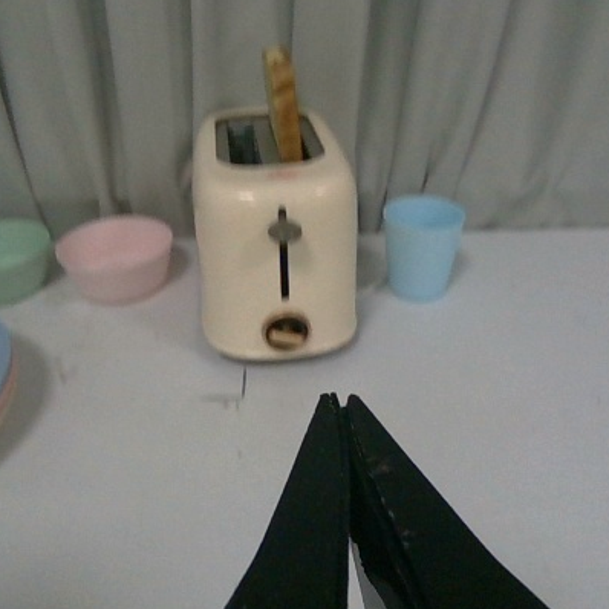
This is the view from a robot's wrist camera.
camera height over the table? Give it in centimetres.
33.2 cm

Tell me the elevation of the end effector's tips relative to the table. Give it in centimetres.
26.2 cm

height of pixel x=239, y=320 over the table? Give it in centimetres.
5.2 cm

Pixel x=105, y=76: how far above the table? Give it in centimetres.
19.6 cm

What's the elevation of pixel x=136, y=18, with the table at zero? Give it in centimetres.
25.2 cm

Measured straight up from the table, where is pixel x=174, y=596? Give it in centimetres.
0.0 cm

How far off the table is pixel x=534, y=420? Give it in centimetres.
0.0 cm

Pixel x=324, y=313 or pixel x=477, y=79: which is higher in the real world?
pixel x=477, y=79

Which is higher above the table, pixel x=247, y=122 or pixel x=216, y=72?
pixel x=216, y=72

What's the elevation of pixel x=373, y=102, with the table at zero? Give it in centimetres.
16.1 cm

